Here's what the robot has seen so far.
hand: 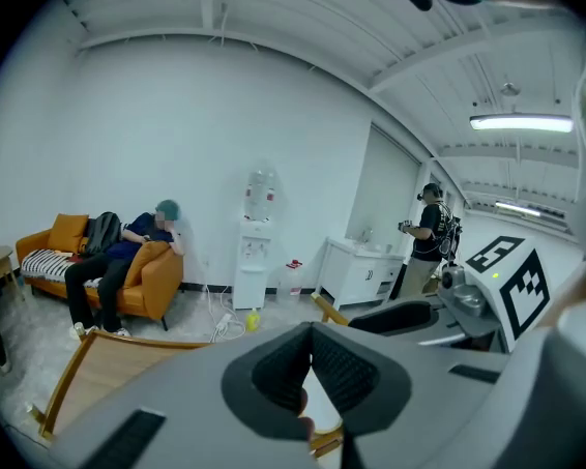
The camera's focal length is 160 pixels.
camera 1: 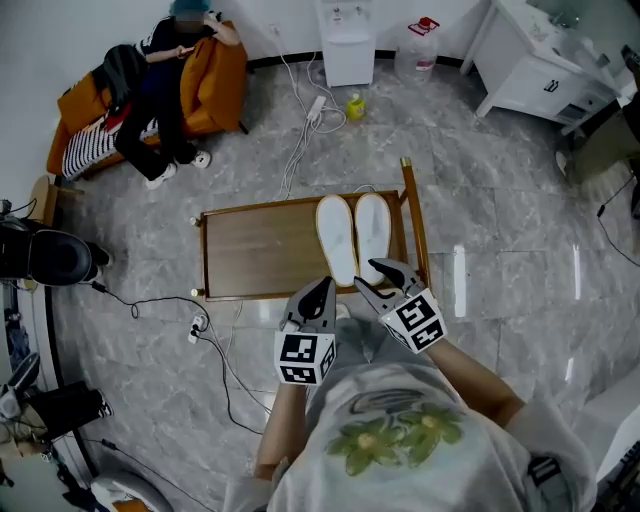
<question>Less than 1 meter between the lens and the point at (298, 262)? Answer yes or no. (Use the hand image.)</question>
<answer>no</answer>
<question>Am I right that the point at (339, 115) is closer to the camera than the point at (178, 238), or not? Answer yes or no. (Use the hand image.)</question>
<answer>no</answer>
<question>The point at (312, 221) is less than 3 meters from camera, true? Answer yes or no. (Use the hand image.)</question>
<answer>yes</answer>
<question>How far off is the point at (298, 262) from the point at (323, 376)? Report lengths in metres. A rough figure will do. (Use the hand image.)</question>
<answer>1.6</answer>
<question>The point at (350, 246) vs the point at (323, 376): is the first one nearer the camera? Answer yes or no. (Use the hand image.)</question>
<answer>no</answer>
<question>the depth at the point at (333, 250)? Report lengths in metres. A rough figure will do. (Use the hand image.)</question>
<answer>1.7</answer>
